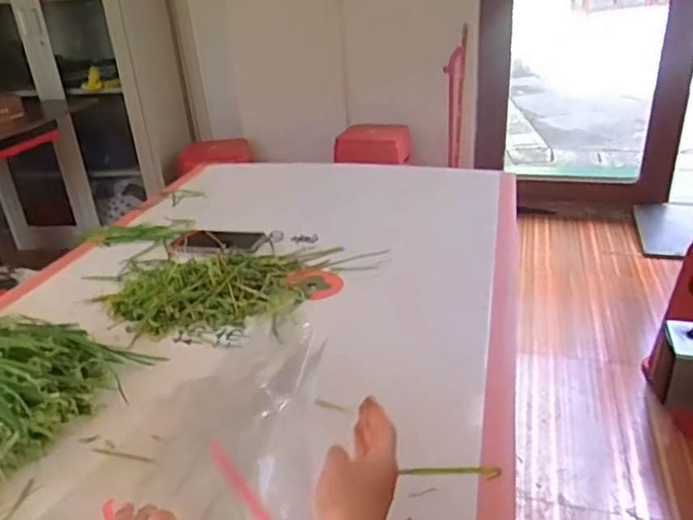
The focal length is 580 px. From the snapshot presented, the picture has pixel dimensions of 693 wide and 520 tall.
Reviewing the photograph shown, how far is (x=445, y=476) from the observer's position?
56.8 centimetres

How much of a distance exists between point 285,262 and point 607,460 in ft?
3.82

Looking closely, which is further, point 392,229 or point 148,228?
point 392,229

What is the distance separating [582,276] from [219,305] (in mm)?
2176

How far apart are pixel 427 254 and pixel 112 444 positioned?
881 millimetres

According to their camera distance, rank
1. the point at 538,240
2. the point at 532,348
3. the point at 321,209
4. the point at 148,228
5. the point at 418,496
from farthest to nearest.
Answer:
the point at 538,240
the point at 532,348
the point at 321,209
the point at 148,228
the point at 418,496

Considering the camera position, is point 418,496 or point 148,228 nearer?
point 418,496

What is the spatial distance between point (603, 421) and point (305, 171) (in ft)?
3.82

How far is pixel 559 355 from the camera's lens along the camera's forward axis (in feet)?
6.79

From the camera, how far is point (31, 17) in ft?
7.96

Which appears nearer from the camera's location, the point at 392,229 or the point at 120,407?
the point at 120,407

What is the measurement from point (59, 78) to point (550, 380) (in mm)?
2370

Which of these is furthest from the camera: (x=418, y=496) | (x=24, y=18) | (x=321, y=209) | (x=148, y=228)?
(x=24, y=18)

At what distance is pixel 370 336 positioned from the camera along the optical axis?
80.4cm

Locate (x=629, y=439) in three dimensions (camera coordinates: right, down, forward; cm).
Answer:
(82.4, 52.2, 170.0)

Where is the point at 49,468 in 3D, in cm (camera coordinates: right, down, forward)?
(-30.3, 21.3, 59.7)

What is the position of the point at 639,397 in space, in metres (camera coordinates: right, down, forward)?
(0.937, 0.438, 1.864)

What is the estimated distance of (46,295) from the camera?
0.95 meters

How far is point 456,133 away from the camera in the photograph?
2.84 m

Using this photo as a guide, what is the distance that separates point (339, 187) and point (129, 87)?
1589 mm

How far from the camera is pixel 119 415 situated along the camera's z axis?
671mm

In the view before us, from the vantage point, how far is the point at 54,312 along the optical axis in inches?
35.70

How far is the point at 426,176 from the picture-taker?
52.88 inches
